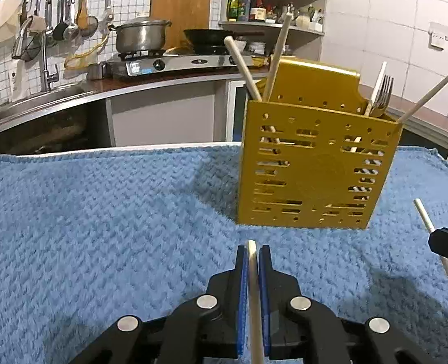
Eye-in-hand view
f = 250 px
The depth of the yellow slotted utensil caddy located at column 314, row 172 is 22 cm.
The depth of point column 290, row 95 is 26 cm.
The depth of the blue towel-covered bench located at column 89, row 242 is 23 cm.
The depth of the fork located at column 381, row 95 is 23 cm.
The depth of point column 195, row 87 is 113 cm.
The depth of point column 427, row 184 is 35 cm.
